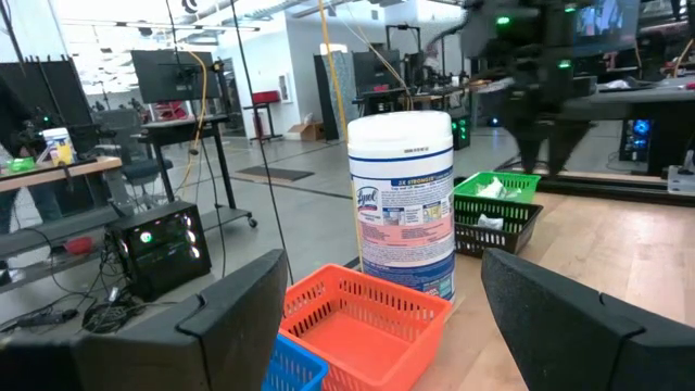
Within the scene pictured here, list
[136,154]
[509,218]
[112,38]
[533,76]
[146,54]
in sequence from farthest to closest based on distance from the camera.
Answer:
[112,38] → [136,154] → [146,54] → [509,218] → [533,76]

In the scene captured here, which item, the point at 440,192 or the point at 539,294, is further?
the point at 440,192

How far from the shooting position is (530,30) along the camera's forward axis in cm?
38.0

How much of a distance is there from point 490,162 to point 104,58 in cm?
495.1

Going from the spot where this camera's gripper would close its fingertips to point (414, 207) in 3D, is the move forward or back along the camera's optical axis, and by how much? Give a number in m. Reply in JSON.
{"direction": "forward", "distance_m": 0.208}

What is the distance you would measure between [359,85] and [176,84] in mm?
3303

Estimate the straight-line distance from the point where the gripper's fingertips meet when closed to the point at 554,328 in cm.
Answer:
5.0

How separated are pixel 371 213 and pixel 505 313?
240 millimetres

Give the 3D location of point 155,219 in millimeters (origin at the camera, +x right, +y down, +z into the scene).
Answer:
(-1214, 130, 2179)

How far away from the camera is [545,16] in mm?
372

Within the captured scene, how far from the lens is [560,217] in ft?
1.92

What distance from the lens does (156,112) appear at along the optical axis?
3.73 metres

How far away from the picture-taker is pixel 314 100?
640.9 cm

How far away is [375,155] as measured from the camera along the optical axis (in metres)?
0.30

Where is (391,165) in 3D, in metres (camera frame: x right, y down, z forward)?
(0.035, -0.029, 0.303)

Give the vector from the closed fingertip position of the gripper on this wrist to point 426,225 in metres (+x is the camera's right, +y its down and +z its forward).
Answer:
(0.060, 0.005, 0.215)

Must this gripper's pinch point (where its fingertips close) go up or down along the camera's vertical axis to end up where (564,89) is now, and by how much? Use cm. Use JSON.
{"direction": "up", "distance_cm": 13.9}

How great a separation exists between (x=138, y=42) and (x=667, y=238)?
5808 mm

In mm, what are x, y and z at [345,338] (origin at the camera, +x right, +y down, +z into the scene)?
(-5, 144, 362)

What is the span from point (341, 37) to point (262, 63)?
158.3cm

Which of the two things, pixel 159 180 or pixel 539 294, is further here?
pixel 159 180

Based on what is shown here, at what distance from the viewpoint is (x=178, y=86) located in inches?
93.09

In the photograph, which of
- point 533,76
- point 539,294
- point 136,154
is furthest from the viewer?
point 136,154

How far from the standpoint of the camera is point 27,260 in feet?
7.75

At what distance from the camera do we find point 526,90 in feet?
1.29

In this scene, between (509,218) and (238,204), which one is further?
(238,204)

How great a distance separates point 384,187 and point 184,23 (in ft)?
20.10
